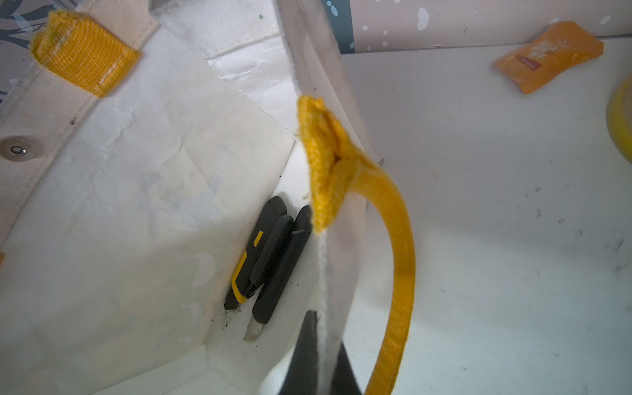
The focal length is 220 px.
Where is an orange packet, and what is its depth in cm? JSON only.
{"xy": [547, 55], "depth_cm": 27.0}
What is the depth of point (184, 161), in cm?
21.1
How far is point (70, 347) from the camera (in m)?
0.19
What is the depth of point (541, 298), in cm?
21.0
